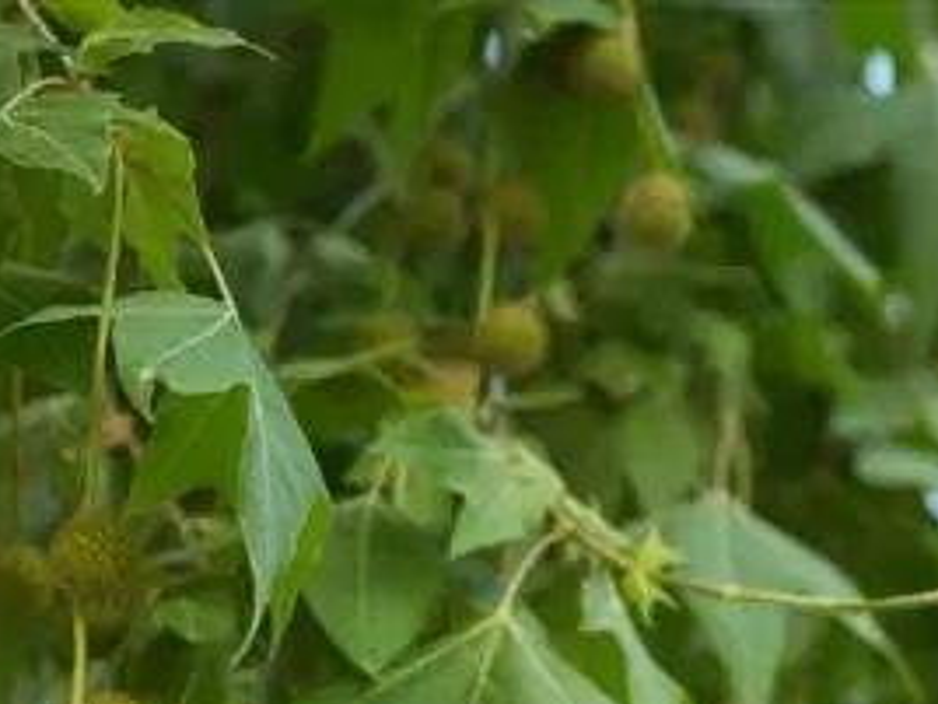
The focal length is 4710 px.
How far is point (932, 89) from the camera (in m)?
1.554
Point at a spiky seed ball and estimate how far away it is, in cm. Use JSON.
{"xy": [99, 569], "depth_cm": 118.1}
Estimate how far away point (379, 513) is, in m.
1.269
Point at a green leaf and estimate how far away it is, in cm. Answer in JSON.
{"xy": [267, 443], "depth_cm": 111.4}
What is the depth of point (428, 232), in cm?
146.4
